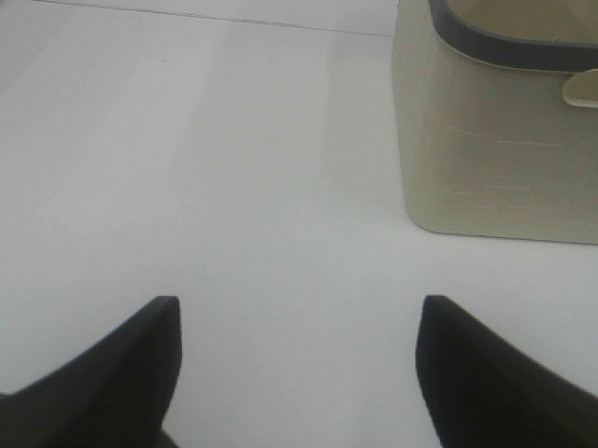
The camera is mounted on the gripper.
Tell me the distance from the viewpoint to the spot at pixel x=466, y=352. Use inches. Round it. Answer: 4
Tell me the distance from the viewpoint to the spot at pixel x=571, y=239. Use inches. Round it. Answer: 17
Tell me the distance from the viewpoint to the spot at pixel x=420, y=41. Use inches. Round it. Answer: 15
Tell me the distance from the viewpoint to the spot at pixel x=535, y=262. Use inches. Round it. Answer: 17
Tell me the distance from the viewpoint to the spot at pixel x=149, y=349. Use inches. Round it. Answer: 4
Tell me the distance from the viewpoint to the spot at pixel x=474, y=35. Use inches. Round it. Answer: 11
